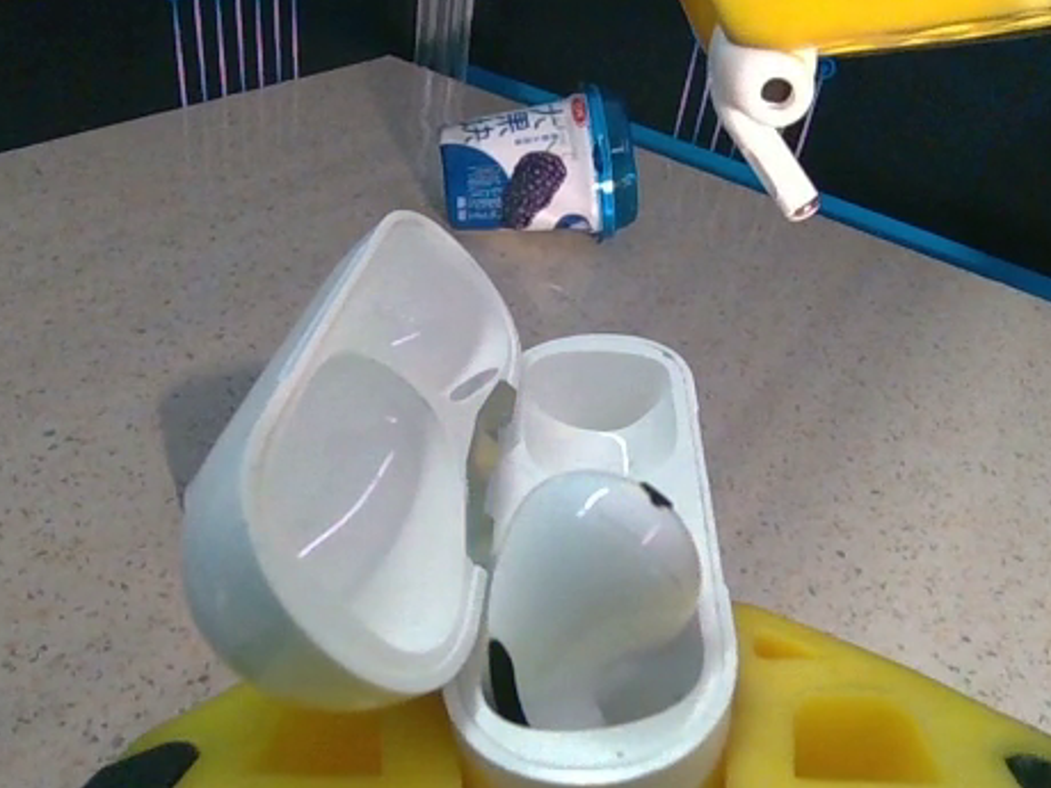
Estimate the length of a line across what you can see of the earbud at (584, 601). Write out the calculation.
Physical size ≈ 1.4 cm
Edges: (493, 585), (690, 621)
Size in pixels = √((690 - 493)² + (621 - 585)²) = 200 px
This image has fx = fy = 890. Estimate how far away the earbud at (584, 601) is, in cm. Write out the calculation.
Distance from the camera = focal length · physical size / size in pixels = 890 · 1.4 / 200 = 6.2 cm
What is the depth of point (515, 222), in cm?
55.1
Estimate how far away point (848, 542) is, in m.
0.386
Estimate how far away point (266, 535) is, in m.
0.051
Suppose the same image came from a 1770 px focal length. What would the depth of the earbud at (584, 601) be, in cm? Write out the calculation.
Distance from the camera = focal length · physical size / size in pixels = 1770 · 1.4 / 200 = 12.4 cm
